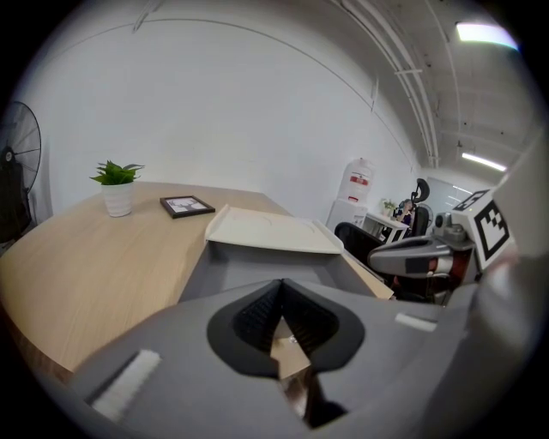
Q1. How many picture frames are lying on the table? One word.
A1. One

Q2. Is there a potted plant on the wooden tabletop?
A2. Yes, a green plant in a white pot is sitting on it.

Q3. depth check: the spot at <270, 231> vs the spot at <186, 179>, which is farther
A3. The spot at <186, 179>

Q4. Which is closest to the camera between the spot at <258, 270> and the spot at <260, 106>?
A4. The spot at <258, 270>

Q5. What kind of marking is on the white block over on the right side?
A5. It has a black-and-white square fiducial-style marker on it.

